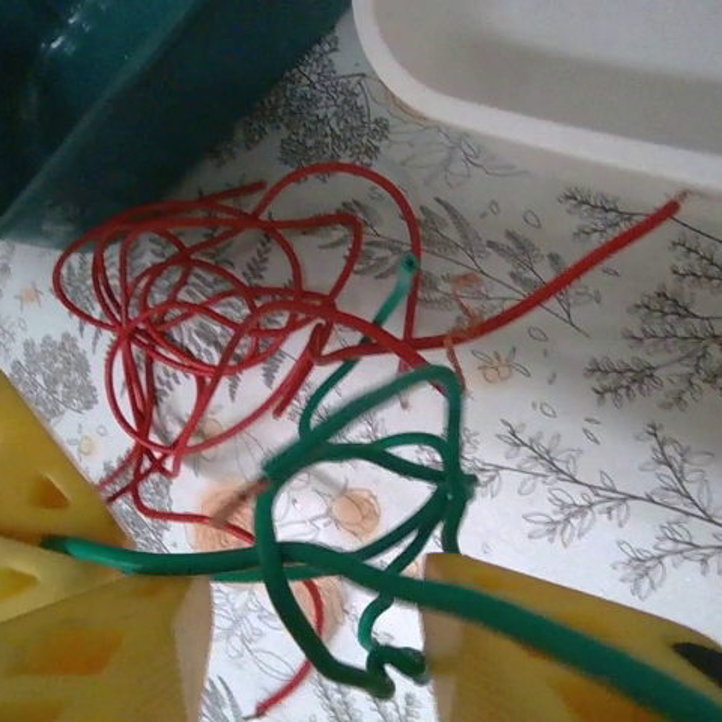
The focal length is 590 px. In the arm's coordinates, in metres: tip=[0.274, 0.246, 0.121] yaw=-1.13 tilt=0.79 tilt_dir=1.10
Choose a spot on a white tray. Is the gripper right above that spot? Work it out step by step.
White tray: pixel (647, 101)
Going straight down, the gripper lands at: (495, 517)
Gap right in the image ≈ 0.054 m
Gap up in the image ≈ 0.121 m
Image right, in the arm's axes = (cos(yaw), sin(yaw)) = (cos(-1.13), sin(-1.13)) = (0.427, -0.904)
Image up, in the arm's axes = (-sin(yaw), cos(yaw)) = (0.904, 0.427)
Move = gap right × image right + gap up × image up = 0.054 × (0.427, -0.904) + 0.121 × (0.904, 0.427) = (0.132, 0.003) m
Goal = tip + move = (0.274, 0.246) + (0.132, 0.003) = (0.406, 0.249) m
Distance to move = √(0.132² + 0.003²) = 0.132 m
Lined up (within 0.02 m)? 0.132 ≥ 0.02, so no
